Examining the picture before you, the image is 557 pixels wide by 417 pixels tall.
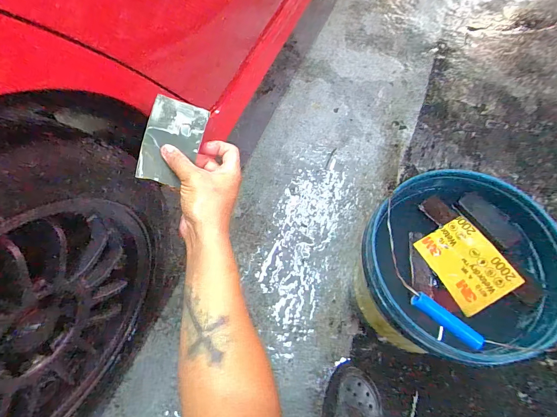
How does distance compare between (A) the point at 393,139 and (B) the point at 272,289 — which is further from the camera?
(A) the point at 393,139

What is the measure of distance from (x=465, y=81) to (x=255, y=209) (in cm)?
91.4

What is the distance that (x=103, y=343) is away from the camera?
2.052ft

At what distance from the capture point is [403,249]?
0.544m

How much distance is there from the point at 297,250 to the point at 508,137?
2.692ft

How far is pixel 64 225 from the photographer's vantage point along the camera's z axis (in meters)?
0.440

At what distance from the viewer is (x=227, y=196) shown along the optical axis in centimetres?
39.4

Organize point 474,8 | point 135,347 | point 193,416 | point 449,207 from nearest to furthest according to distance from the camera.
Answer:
point 193,416, point 449,207, point 135,347, point 474,8

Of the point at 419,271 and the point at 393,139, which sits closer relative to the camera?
the point at 419,271

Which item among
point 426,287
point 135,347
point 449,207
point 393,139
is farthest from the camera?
point 393,139

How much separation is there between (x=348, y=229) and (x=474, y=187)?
34.8 centimetres

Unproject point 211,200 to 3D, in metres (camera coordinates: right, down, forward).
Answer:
(-0.081, -0.010, 0.381)

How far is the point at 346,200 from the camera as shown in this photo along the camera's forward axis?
89.3cm

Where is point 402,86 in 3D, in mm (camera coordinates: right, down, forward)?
(441, -436, 1124)

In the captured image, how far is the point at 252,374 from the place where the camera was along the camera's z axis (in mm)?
345

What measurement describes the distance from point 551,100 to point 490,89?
25.8 cm

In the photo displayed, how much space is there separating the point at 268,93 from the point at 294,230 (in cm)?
51.4

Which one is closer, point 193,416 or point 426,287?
point 193,416

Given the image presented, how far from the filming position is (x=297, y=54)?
1185 millimetres

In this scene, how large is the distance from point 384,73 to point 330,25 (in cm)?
32.4

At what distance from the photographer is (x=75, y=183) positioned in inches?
16.68

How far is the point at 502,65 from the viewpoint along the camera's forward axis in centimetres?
121.5

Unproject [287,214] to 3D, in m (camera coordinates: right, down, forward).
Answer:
(0.025, 0.016, 0.875)
